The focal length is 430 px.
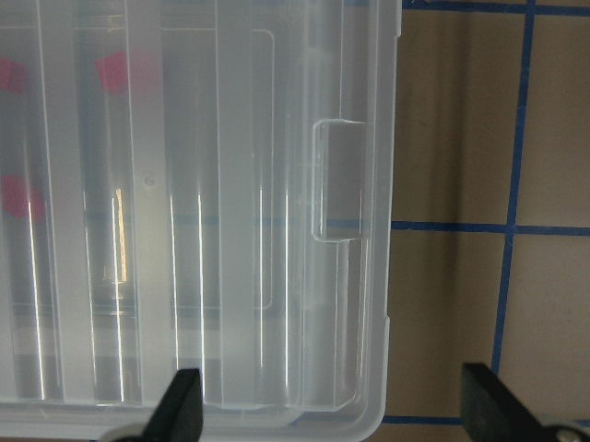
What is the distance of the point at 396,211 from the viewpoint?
48.7cm

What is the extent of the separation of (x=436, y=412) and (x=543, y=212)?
0.883 feet

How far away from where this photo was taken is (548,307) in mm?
504

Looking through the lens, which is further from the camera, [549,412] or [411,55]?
[549,412]

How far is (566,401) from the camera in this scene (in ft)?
1.705

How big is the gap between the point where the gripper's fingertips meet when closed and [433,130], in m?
0.379

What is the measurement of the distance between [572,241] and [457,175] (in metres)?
0.158

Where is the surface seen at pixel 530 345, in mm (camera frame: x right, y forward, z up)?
(278, 510, -149)

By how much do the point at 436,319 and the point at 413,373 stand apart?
0.071 meters

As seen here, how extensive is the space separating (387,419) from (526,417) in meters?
0.455

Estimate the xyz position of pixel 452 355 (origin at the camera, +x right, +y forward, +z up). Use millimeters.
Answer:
(185, 511, -161)

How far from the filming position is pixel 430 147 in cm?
47.7

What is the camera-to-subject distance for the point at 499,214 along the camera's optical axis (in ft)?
1.602

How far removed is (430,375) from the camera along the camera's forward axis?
1.687 feet

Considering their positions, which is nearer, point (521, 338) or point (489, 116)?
point (489, 116)

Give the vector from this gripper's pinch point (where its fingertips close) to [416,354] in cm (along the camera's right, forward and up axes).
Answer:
(13.0, 35.1, -10.2)

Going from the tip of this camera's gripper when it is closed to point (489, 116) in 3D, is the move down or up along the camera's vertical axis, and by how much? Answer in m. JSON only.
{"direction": "up", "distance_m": 0.173}

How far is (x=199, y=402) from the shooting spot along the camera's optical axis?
14.4 centimetres

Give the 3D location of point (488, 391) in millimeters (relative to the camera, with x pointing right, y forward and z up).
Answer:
(56, 124, -50)

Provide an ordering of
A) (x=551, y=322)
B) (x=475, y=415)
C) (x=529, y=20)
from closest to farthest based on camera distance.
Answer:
(x=475, y=415) < (x=529, y=20) < (x=551, y=322)

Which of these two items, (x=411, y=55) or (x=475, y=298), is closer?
(x=411, y=55)

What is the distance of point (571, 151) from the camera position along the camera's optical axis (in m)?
0.479

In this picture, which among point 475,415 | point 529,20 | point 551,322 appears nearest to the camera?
point 475,415

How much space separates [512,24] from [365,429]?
0.434m

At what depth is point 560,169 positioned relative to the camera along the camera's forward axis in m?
0.482

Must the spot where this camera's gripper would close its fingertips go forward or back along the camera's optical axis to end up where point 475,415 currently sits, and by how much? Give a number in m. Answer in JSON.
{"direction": "back", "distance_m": 0.025}

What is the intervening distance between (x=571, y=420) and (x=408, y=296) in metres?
0.260
